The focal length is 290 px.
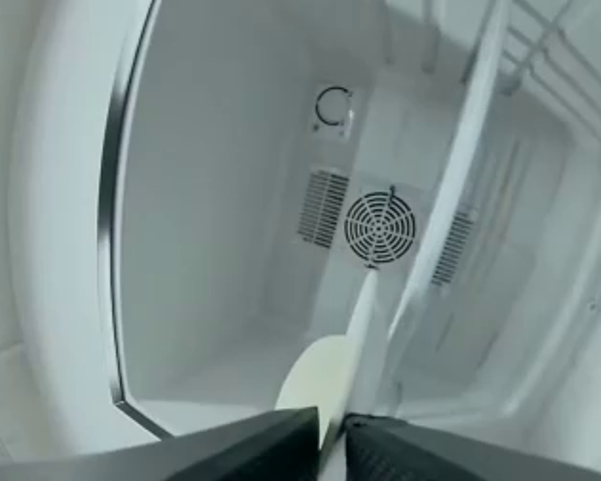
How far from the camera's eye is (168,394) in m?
0.225

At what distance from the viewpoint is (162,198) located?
0.647 ft

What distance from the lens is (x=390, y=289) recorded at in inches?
12.11

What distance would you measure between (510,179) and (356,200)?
16.5cm

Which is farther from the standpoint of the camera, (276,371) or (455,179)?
(276,371)

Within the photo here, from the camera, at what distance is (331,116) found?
30.8cm

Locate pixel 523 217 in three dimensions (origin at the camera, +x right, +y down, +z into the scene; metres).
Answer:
(0.230, -0.029, 0.248)

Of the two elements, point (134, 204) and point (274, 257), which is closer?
point (134, 204)

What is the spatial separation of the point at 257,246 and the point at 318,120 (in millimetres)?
160

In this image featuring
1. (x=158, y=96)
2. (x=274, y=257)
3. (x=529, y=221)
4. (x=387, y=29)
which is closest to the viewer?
(x=158, y=96)

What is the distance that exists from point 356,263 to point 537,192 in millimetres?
211

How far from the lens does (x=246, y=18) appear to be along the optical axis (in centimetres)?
19.5

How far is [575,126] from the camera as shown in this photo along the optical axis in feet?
0.660

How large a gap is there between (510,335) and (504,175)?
17.8cm

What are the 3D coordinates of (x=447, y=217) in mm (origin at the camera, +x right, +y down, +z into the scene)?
(73, -12, 132)

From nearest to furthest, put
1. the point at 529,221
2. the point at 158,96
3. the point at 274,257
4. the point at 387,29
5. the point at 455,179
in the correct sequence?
the point at 455,179, the point at 158,96, the point at 387,29, the point at 529,221, the point at 274,257

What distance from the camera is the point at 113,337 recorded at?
0.640 ft

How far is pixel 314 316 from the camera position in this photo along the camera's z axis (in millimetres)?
349

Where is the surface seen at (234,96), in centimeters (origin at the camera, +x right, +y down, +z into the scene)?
(-5.4, -11.8, 22.4)

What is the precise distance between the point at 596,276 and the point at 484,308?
13.2 cm

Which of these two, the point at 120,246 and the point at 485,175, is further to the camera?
the point at 485,175

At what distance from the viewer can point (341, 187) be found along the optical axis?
0.316 metres

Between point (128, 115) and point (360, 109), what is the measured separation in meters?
0.226
